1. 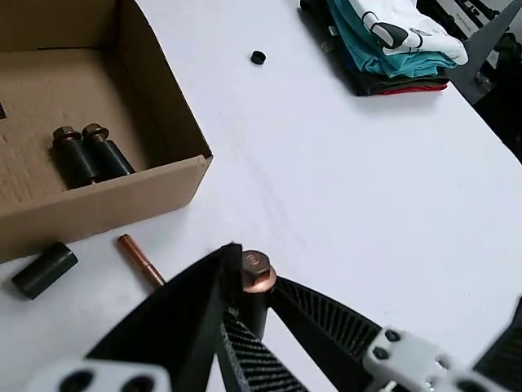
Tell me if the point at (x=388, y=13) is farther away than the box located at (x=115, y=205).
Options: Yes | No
Yes
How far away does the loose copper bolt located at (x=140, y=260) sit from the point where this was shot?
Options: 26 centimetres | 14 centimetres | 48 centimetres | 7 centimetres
26 centimetres
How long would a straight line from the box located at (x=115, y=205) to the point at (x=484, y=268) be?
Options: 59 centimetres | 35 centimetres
35 centimetres
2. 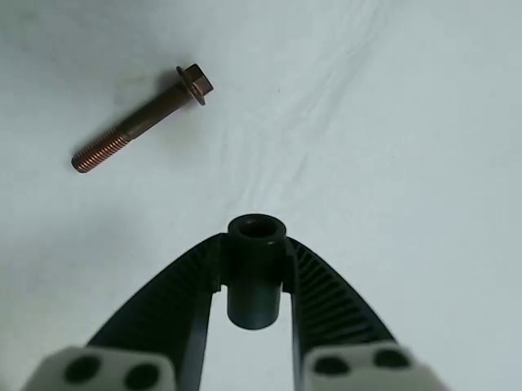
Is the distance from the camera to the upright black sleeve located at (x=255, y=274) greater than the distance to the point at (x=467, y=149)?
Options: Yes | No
No
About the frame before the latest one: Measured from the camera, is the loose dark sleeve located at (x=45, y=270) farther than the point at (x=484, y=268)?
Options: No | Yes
No
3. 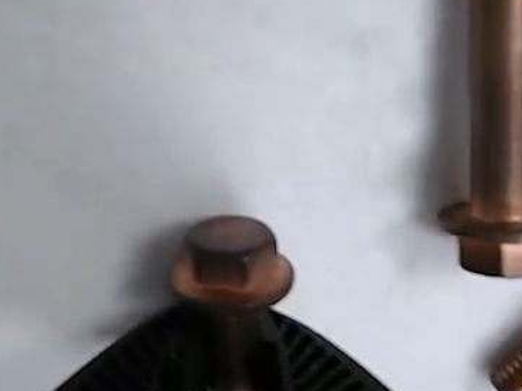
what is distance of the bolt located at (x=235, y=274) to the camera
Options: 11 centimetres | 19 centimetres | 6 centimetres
11 centimetres
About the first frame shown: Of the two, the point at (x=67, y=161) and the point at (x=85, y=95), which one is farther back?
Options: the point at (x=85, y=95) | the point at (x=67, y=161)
the point at (x=85, y=95)
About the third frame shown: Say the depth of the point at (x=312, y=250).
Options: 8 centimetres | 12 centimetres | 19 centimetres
12 centimetres
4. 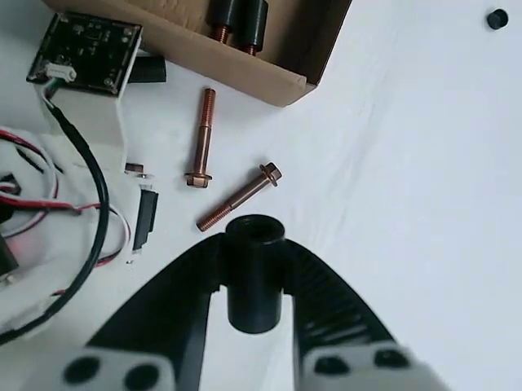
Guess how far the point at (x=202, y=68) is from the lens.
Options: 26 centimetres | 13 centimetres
26 centimetres
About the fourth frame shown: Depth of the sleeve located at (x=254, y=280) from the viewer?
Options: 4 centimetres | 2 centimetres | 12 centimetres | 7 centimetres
12 centimetres
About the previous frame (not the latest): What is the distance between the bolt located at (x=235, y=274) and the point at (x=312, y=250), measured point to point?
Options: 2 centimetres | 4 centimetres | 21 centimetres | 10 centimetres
2 centimetres
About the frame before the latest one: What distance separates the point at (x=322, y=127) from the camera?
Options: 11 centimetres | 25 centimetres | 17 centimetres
11 centimetres
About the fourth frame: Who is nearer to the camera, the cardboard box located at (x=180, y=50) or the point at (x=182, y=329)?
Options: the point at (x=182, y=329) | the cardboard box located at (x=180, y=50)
the point at (x=182, y=329)
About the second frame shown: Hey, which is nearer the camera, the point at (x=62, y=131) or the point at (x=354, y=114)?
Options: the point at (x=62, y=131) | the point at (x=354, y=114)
the point at (x=62, y=131)
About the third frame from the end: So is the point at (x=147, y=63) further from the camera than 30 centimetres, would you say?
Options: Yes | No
No
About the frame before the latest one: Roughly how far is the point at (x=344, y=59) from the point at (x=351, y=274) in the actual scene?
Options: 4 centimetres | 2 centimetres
4 centimetres
